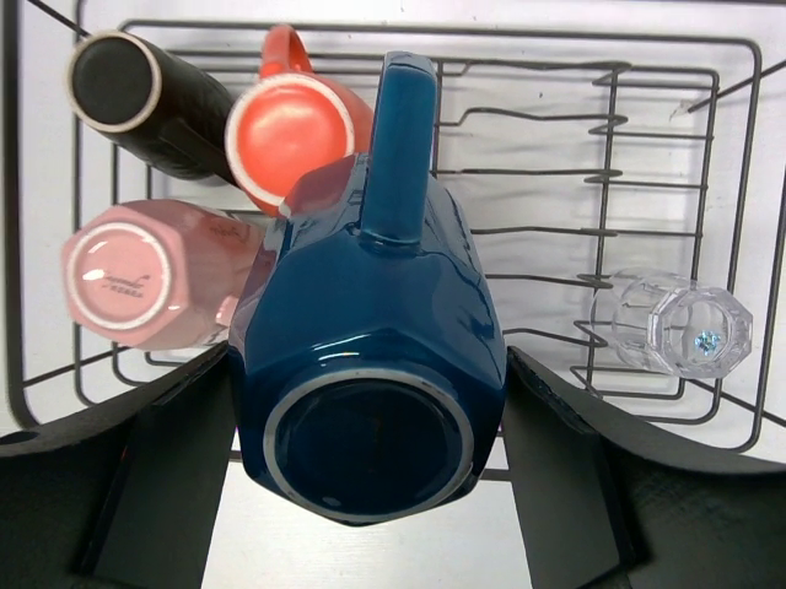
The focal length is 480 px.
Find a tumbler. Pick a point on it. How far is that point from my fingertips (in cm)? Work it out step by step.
Where the fingertips would meet: at (372, 354), depth: about 14.9 cm
Tumbler: at (682, 324), depth: about 24.2 cm
Forward = object depth - fingertip depth = 24.2 - 14.9 = 9.3 cm
Right of the fingertips: about 15.3 cm
Down from the fingertips: about -0.4 cm
Straight-line distance = sqrt(forward^2 + right^2 + down^2) = sqrt(9.3^2 + 15.3^2 + (-0.4)^2) = 17.9 cm
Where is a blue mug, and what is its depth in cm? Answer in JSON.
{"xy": [370, 282], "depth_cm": 10.6}
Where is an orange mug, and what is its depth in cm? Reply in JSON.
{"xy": [296, 129], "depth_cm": 20.9}
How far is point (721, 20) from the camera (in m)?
0.312
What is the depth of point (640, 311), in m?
0.256
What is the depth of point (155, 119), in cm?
23.9
